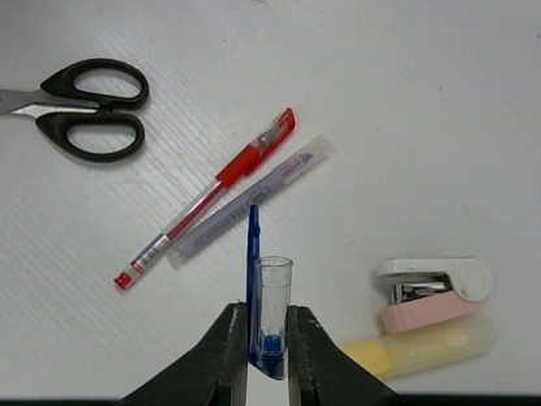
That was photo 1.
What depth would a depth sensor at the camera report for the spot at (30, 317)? 269 millimeters
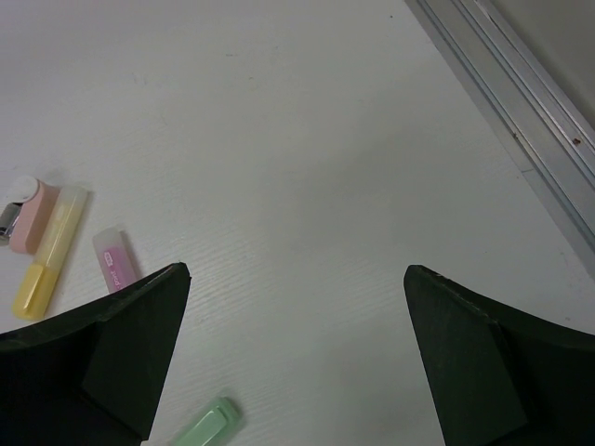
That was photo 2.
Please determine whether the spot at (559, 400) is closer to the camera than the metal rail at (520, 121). Yes
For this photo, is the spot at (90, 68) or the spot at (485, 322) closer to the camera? The spot at (485, 322)
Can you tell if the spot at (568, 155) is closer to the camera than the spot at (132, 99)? Yes
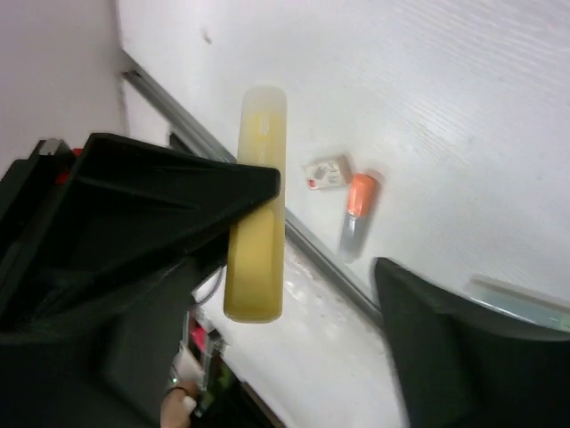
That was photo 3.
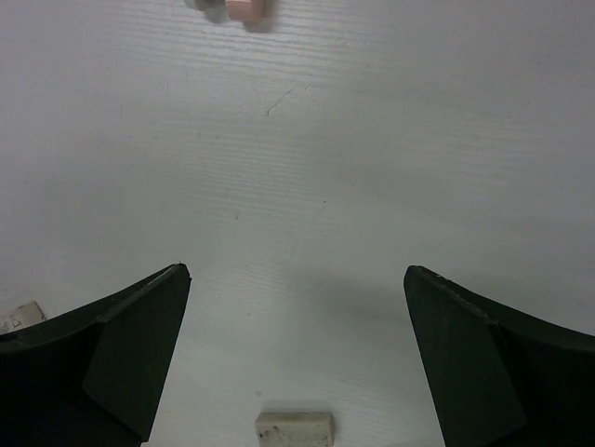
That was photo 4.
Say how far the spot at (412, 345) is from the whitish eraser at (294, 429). 100 millimeters
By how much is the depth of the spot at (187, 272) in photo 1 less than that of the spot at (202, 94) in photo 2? 56 millimeters
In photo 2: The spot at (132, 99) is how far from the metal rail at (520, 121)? 357 millimeters
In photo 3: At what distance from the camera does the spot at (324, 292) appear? 493 millimeters
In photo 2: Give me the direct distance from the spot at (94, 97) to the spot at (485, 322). 398 millimeters
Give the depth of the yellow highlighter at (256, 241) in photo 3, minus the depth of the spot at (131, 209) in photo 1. -153 millimeters
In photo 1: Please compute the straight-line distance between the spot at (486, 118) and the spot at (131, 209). 246 millimeters
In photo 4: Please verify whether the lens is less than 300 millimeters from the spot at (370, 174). Yes
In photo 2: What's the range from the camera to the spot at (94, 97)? 363 millimeters
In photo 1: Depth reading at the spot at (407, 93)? 353 millimeters
